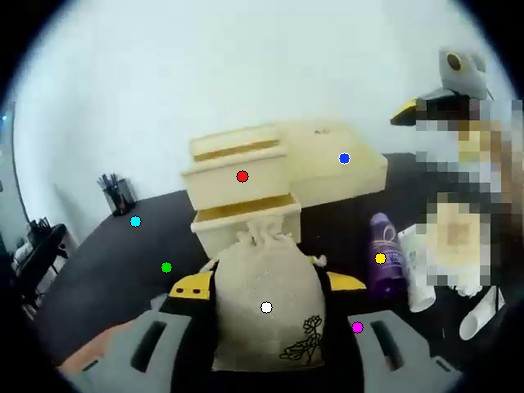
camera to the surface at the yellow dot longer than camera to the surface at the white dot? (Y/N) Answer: Y
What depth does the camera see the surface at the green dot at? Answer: 20.2 centimeters
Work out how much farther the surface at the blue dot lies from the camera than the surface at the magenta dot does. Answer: 35.0 centimeters
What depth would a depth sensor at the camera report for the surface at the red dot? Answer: 19.9 centimeters
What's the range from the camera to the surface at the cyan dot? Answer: 35.0 centimeters
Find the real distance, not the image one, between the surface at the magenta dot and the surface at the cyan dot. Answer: 47.5 centimeters
